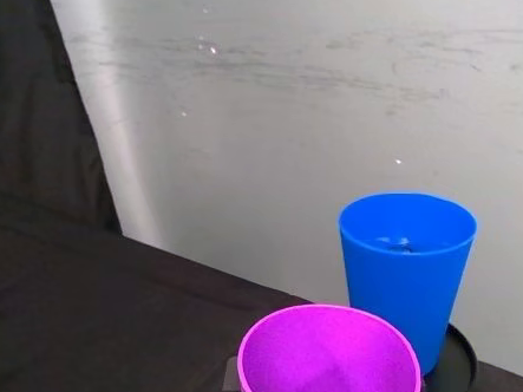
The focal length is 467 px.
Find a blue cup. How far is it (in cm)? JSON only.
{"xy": [406, 262], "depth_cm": 19.1}
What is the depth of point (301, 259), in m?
0.837
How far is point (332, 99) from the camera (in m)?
0.666
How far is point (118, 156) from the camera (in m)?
0.971
